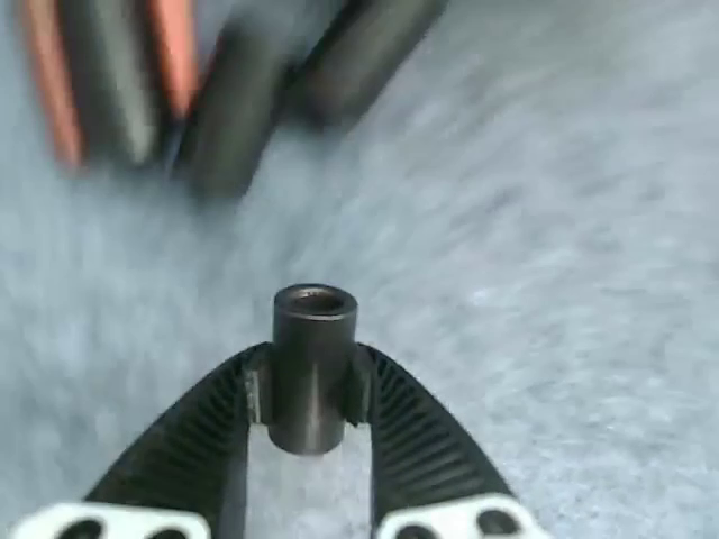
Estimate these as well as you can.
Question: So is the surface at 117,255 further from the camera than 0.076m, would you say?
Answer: yes

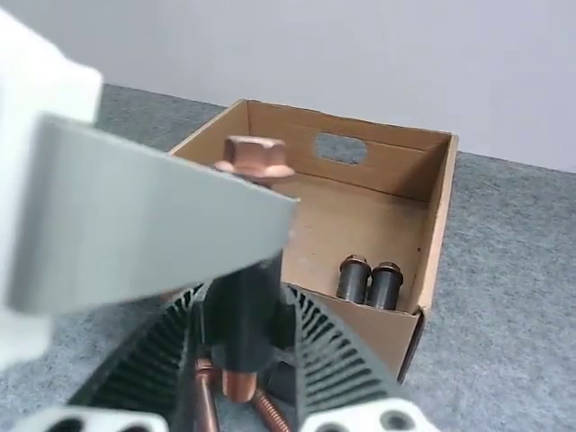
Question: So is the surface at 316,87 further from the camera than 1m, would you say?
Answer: no

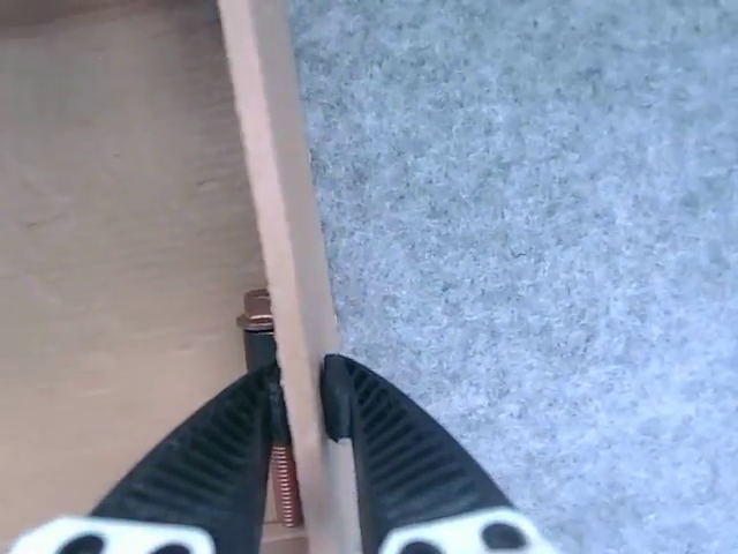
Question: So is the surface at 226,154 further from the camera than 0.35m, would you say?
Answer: no

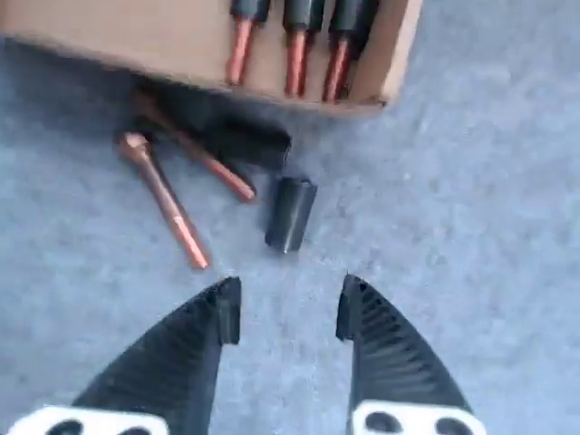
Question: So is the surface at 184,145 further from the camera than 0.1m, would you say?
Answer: yes

